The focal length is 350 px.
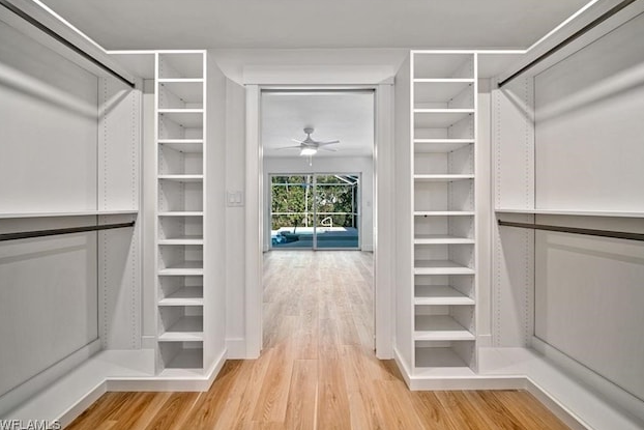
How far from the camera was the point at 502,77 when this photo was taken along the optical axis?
250cm

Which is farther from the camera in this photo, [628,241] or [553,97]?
[553,97]

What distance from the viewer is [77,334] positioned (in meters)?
2.30

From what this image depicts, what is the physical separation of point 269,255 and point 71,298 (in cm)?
648

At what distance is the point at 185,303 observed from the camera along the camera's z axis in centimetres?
224

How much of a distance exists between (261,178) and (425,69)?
142cm

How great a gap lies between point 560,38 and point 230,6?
189 centimetres

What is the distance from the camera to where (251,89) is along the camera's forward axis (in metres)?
2.68

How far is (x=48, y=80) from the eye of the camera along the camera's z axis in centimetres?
203

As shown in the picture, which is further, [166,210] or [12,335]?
[166,210]

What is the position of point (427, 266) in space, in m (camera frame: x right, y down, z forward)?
(0.74, 0.36, 2.47)

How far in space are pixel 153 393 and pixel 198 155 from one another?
1.64 m

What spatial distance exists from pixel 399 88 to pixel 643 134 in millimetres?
1394

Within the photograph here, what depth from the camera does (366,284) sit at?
5419 mm

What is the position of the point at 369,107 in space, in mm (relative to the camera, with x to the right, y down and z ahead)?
(656, -1497, 4911)

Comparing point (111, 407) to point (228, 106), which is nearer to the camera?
point (111, 407)

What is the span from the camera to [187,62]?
2297mm

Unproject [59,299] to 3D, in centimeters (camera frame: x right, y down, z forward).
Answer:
(-159, 52, 213)

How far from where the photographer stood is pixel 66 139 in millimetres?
2174

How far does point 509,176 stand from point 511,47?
0.97 metres

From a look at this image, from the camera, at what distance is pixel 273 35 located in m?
2.48
